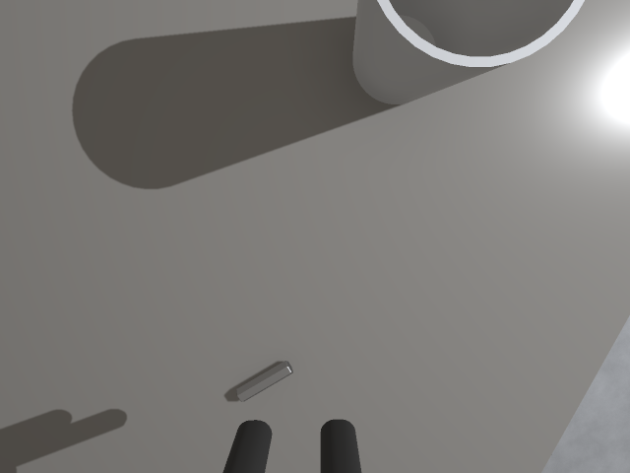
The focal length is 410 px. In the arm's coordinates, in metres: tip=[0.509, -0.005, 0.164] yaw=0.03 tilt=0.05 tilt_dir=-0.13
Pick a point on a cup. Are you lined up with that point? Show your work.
Cup: at (450, 28)
Spot straight below the gripper: (298, 337)
Gap right in the picture ~ 0.080 m
Gap up in the picture ~ 0.168 m
Picture right, in the arm's axes = (cos(yaw), sin(yaw)) = (cos(0.03), sin(0.03)) = (1.000, 0.030)
Picture up, in the arm's axes = (-sin(yaw), cos(yaw)) = (-0.030, 1.000)
Move = gap right * picture right + gap up * picture up = 0.080 * (1.000, 0.030) + 0.168 * (-0.030, 1.000) = (0.075, 0.170) m
Target = tip + move = (0.509, -0.005) + (0.075, 0.170) = (0.584, 0.165) m
Distance to move = sqrt(0.075**2 + 0.170**2) = 0.186 m
Lined up (within 0.02 m)? 0.186 >= 0.02, so no
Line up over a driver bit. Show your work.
Driver bit: at (264, 380)
Spot straight below the gripper: (298, 337)
Gap right in the picture ~ -0.021 m
Gap up in the picture ~ -0.022 m
Picture right, in the arm's axes = (cos(yaw), sin(yaw)) = (cos(0.03), sin(0.03)) = (1.000, 0.030)
Picture up, in the arm's axes = (-sin(yaw), cos(yaw)) = (-0.030, 1.000)
Move = gap right * picture right + gap up * picture up = -0.021 * (1.000, 0.030) + (-0.022) * (-0.030, 1.000) = (-0.020, -0.023) m
Target = tip + move = (0.509, -0.005) + (-0.020, -0.023) = (0.489, -0.028) m
Distance to move = sqrt((-0.020)**2 + (-0.023)**2) = 0.030 m
Lined up already (within 0.02 m)? 0.030 >= 0.02, so no
